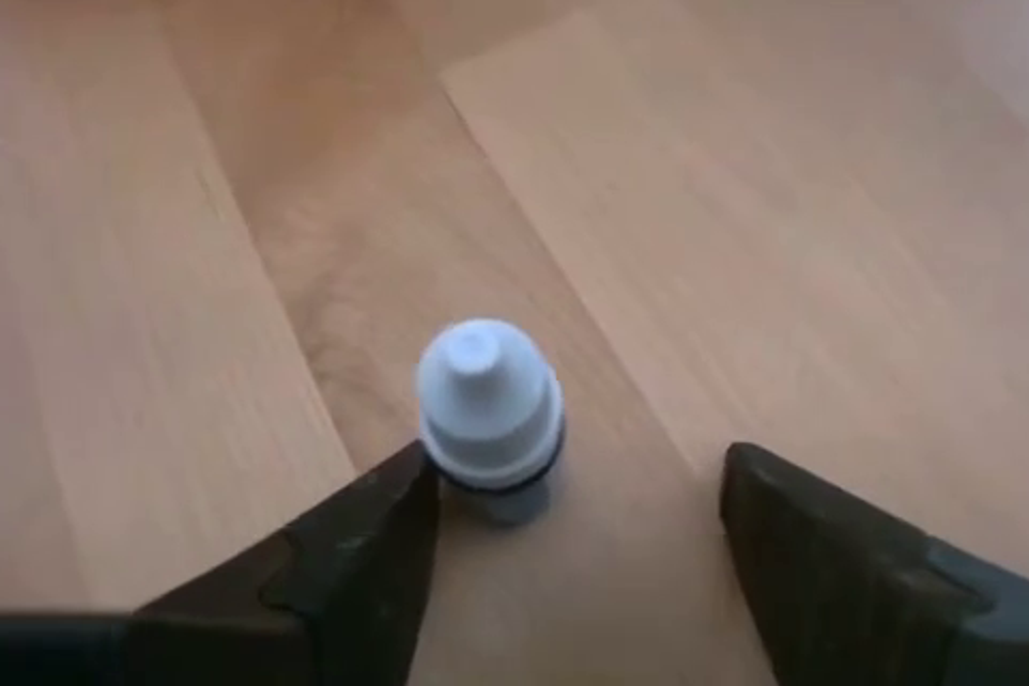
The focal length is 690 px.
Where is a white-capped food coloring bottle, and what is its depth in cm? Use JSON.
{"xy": [486, 415], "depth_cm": 8.0}
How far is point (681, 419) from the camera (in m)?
0.109
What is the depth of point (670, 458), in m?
0.107
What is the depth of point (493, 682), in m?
0.098
